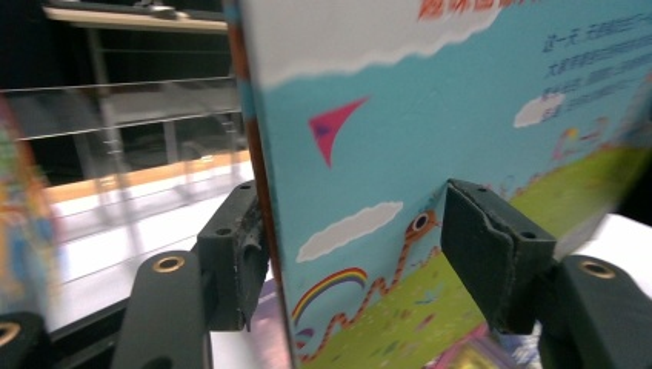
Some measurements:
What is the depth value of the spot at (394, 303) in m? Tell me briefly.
The depth is 0.120 metres.
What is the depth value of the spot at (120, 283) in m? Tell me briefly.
The depth is 0.258 metres.
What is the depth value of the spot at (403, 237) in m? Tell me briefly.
The depth is 0.099 metres.
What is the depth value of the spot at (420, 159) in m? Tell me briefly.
The depth is 0.086 metres.
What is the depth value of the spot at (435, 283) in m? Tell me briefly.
The depth is 0.138 metres.
